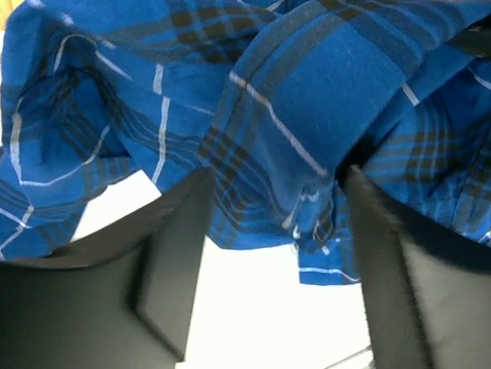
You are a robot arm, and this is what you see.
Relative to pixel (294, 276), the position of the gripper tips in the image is higher.
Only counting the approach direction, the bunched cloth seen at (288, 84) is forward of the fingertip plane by 15 millimetres.
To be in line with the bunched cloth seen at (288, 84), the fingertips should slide 4 millimetres right.
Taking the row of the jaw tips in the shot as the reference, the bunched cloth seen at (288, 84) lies above it.
